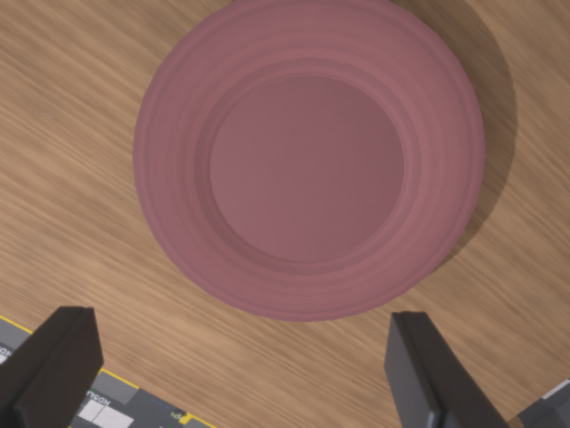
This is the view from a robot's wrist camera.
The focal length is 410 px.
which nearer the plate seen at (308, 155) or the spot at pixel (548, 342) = plate seen at (308, 155)
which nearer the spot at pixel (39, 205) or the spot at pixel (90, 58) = spot at pixel (90, 58)
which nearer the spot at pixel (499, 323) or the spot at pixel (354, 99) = spot at pixel (354, 99)
